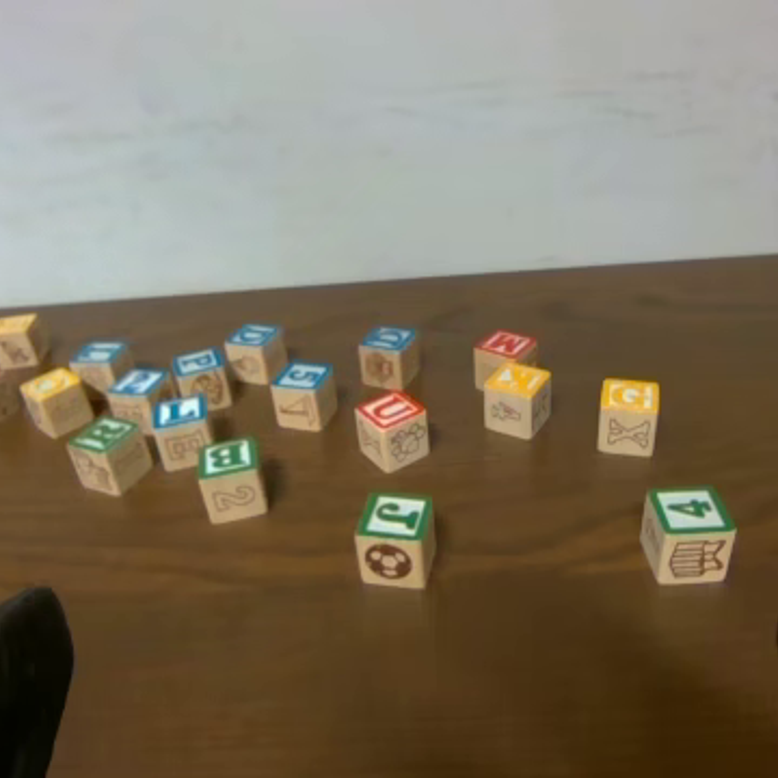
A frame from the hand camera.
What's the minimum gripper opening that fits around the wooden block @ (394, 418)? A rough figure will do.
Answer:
approx. 4 cm
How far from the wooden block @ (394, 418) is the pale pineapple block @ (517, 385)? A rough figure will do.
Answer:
approx. 7 cm
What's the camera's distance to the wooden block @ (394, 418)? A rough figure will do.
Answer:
approx. 38 cm
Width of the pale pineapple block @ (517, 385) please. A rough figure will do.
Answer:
approx. 4 cm
